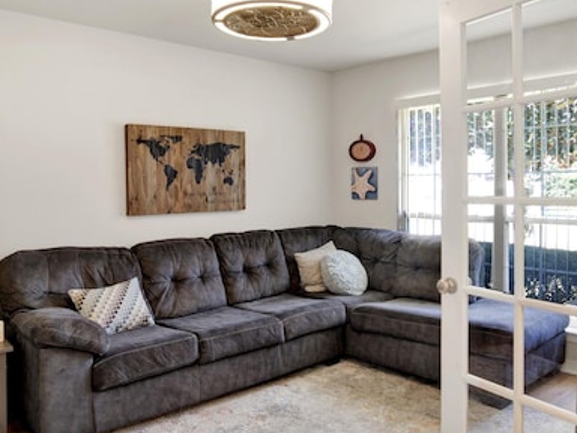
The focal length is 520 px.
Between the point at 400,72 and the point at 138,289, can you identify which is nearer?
the point at 138,289

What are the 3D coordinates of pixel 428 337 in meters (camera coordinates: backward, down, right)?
(-3.50, 0.79, 0.91)

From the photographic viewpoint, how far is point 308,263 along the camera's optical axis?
14.4 ft

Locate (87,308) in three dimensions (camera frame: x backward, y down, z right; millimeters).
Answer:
(-3095, 552, -1206)

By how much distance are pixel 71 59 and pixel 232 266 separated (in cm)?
191

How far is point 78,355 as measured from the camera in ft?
8.67

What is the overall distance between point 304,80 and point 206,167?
1483 mm

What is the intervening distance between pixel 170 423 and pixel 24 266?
1.28 metres

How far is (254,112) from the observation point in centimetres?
461

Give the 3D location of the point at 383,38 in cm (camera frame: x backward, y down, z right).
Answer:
(-397, -137, 73)

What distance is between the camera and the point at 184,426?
2923 millimetres

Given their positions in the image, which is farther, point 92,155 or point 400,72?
point 400,72

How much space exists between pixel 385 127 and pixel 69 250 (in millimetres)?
2934

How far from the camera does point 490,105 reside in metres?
1.97

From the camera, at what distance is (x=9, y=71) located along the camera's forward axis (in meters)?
3.20

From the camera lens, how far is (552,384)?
5.98 ft

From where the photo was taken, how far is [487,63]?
1963 mm

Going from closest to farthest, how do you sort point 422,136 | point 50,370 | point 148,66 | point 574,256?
point 574,256 → point 50,370 → point 148,66 → point 422,136

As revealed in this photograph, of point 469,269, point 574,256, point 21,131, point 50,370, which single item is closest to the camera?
point 574,256

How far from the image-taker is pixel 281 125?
15.9 ft

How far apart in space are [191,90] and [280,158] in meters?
1.12

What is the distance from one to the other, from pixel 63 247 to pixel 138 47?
1.57 meters
